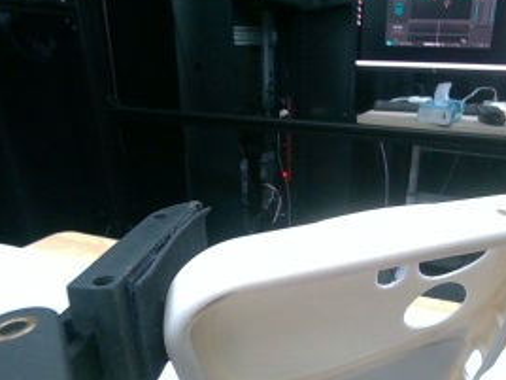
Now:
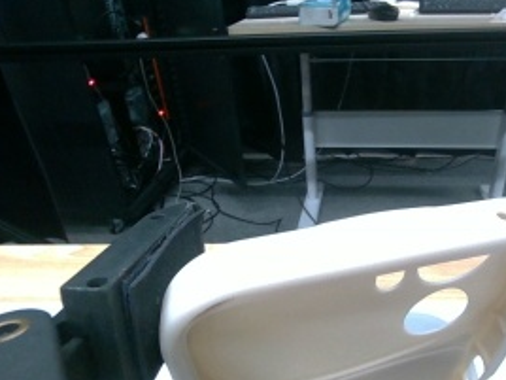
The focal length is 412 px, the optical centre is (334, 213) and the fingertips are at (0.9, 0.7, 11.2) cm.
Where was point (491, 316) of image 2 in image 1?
[490, 311]
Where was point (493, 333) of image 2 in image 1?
[491, 328]
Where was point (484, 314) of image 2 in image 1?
[483, 309]
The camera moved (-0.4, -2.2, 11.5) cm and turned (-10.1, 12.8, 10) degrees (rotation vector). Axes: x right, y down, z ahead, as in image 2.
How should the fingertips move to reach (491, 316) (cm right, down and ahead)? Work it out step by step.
Same point in image 1: (490, 311)
Lens distortion: small
Corrected for the turn = (490, 311) rotated by (10.1, -12.8, -10) degrees = (397, 215)
Parallax in y = 215 - 316 = -101 px
Pixels from centre = 215 - 213 = 2 px
Depth = (focal length * move down - pixels from centre * move ahead) / parallax = (412 * (-2.2) - 2 * 11.5) / (-101) = (-906.4 - 23) / (-101) = -929.4 / (-101) = 9.2 cm
Right of the camera = (x - centre x) * depth / focal length = (491 - 334) * 9.2 / 412 = 3.5 cm
Down from the camera = (y - centre y) * depth / focal length = (316 - 213) * 9.2 / 412 = 2.3 cm
Offset = (right, down, depth) - fingertips = (3.5, 2.3, 9.2) - (0.9, 0.7, 11.2) = (2.6, 1.6, -2.0) cm
Would closing now pinch that exact spot? maybe
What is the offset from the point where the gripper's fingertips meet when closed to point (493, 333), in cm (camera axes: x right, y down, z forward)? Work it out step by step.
Same point in image 1: (491, 328)
Lens distortion: small
Corrected for the turn = (491, 328) rotated by (10.1, -12.8, -10) degrees = (400, 230)
Parallax in y = 230 - 333 = -103 px
Pixels from centre = 230 - 213 = 17 px
Depth = (focal length * move down - pixels from centre * move ahead) / parallax = (412 * (-2.2) - 17 * 11.5) / (-103) = (-906.4 - 195.5) / (-103) = -1101.9 / (-103) = 10.7 cm
Right of the camera = (x - centre x) * depth / focal length = (493 - 334) * 10.7 / 412 = 4.1 cm
Down from the camera = (y - centre y) * depth / focal length = (333 - 213) * 10.7 / 412 = 3.1 cm
Offset = (right, down, depth) - fingertips = (4.1, 3.1, 10.7) - (0.9, 0.7, 11.2) = (3.2, 2.4, -0.5) cm
Would closing now pinch that exact spot? no
